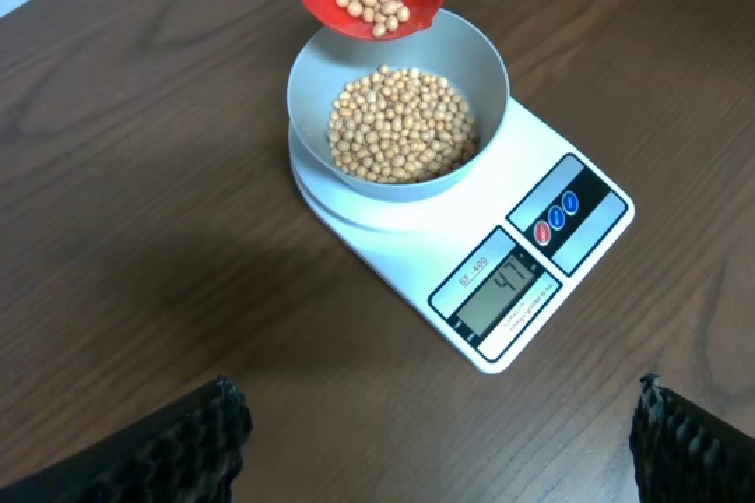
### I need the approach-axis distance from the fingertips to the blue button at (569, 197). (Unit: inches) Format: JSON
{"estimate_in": 8.4}

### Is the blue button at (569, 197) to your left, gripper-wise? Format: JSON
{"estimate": false}

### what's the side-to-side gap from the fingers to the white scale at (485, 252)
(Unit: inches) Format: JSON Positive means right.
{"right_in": 1.0}

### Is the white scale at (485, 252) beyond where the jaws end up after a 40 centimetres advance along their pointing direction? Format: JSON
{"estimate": false}

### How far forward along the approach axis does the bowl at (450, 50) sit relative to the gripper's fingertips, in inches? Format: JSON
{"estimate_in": 9.2}

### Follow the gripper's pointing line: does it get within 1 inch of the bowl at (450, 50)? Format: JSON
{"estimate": false}

